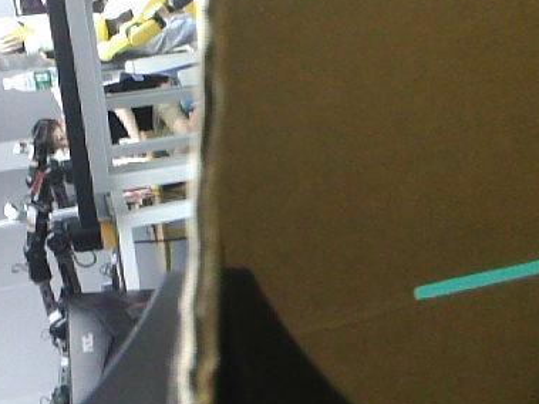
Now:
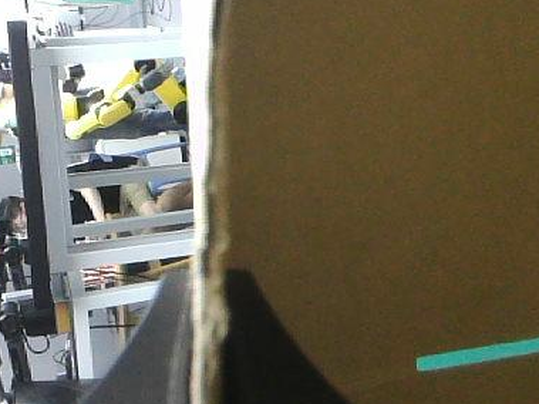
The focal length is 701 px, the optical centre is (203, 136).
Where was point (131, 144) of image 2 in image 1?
[161, 62]
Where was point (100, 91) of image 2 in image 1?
[129, 11]
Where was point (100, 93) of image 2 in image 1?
[129, 13]
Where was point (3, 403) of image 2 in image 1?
[56, 312]
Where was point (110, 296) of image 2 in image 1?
[150, 214]
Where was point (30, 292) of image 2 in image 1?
[74, 210]
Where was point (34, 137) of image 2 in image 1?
[71, 63]
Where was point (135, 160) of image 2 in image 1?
[166, 78]
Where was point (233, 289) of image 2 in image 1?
on the gripper
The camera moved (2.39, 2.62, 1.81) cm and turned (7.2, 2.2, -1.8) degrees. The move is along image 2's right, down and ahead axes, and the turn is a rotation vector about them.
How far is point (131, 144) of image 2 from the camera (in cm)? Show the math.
Match in image 1: (161, 62)
Lens distortion: small
Without the rotation = (161, 62) rotated by (-7.2, -2.2, 1.8) degrees = (135, 149)
Shift in y = 149 − 144 = 5 px, too small to triangulate
Depth ≈ 356.7 cm
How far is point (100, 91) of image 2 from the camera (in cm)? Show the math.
Match in image 1: (129, 11)
Lens distortion: small
Without the rotation = (129, 11) rotated by (-7.2, -2.2, 1.8) degrees = (105, 97)
Shift in y = 97 − 91 = 6 px, too small to triangulate
Depth ≈ 350.4 cm
